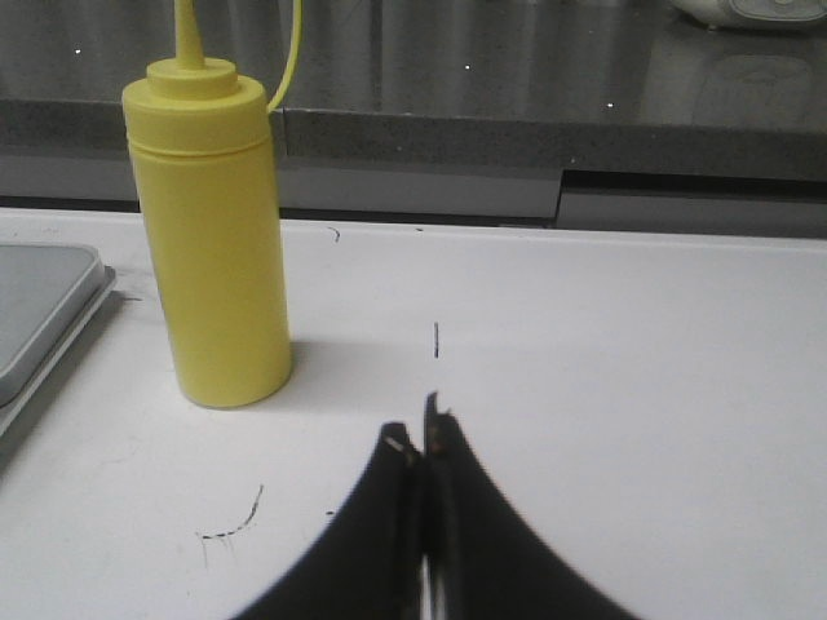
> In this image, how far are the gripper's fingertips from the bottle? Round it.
Roughly 20 centimetres.
